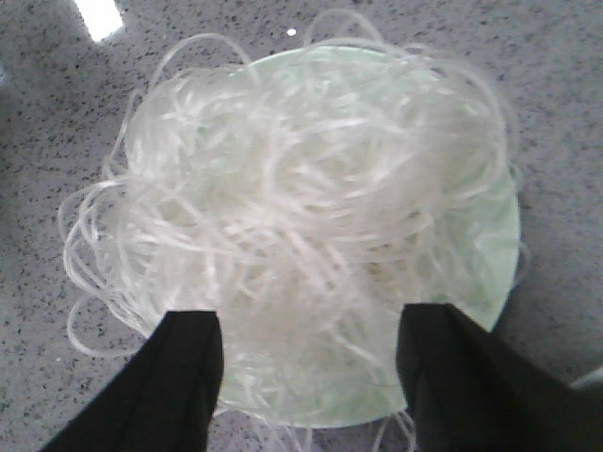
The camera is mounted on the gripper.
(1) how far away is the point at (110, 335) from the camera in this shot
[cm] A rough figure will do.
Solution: 24 cm.
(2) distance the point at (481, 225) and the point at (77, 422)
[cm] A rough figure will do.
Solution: 19 cm.
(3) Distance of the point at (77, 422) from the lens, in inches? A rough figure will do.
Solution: 3 in.
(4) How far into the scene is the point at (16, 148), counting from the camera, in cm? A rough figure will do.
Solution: 27 cm.
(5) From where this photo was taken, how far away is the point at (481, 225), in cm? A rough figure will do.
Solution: 21 cm.
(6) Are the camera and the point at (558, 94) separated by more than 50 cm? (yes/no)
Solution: No.
